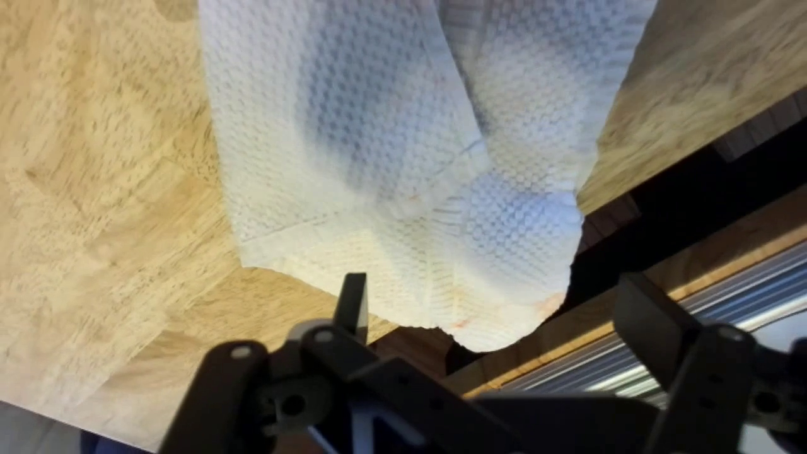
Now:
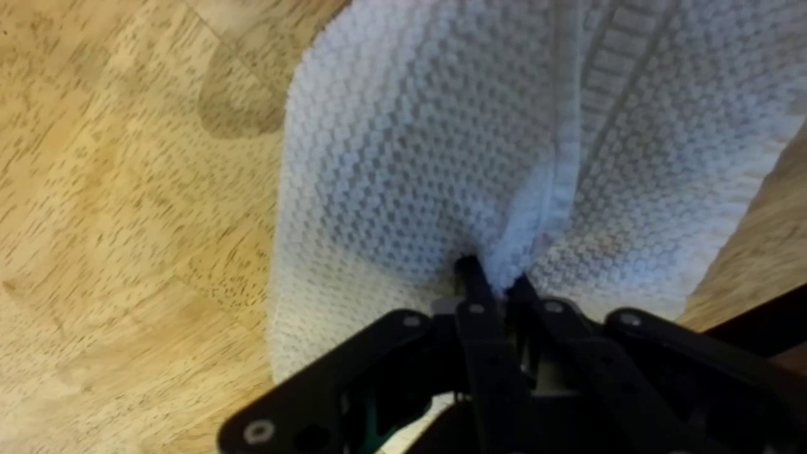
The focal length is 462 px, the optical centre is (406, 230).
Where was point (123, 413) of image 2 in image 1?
[146, 283]
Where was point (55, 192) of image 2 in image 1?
[49, 85]
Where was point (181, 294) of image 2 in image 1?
[171, 173]
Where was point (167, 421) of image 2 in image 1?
[183, 289]
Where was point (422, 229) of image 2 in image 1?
[353, 89]
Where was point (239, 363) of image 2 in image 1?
[232, 234]
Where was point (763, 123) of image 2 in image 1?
out of view
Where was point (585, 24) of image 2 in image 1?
out of view
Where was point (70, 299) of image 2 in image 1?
[82, 183]
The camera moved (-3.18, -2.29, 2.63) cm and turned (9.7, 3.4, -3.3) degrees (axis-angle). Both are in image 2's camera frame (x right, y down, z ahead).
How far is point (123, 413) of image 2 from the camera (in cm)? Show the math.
Match in image 1: (146, 283)
Lens distortion: small
Corrected for the turn = (146, 283) rotated by (-9.7, -3.4, 3.3) degrees = (94, 351)
Shift in y = 351 - 413 = -62 px
Pixels from centre = 351 - 230 = 121 px
Depth = (focal length * move down - pixels from centre * move ahead) / shift = (462 * (-2.29) - 121 * 2.63) / (-62) = (-1057.98 - 318.23) / (-62) = -1376.21 / (-62) = 22.2 cm
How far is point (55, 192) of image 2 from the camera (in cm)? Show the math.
Match in image 1: (49, 85)
Lens distortion: small
Corrected for the turn = (49, 85) rotated by (-9.7, -3.4, 3.3) degrees = (27, 142)
Shift in y = 142 - 192 = -50 px
Pixels from centre = 142 - 230 = -88 px
Depth = (focal length * move down - pixels from centre * move ahead) / shift = (462 * (-2.29) - (-88) * 2.63) / (-50) = (-1057.98 - (-231.44)) / (-50) = -826.54 / (-50) = 16.5 cm
